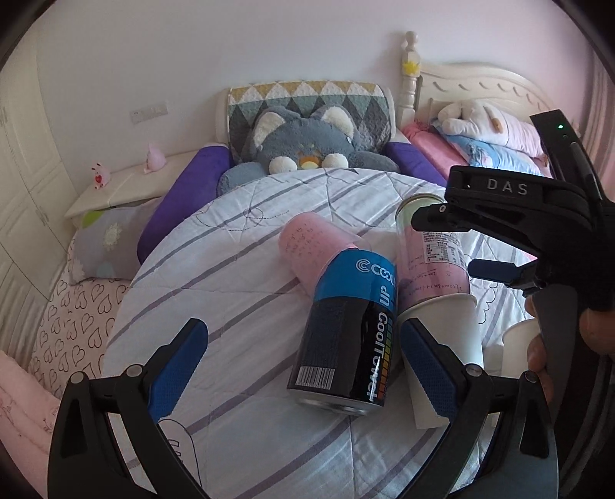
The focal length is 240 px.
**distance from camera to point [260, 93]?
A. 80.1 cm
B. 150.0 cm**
A

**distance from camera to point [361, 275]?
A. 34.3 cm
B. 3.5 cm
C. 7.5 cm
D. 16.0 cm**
D

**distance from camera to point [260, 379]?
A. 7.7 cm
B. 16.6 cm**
B

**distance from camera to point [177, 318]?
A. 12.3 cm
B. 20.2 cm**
B

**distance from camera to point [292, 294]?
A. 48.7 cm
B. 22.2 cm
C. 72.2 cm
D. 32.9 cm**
B

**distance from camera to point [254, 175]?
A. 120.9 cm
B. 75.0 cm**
B

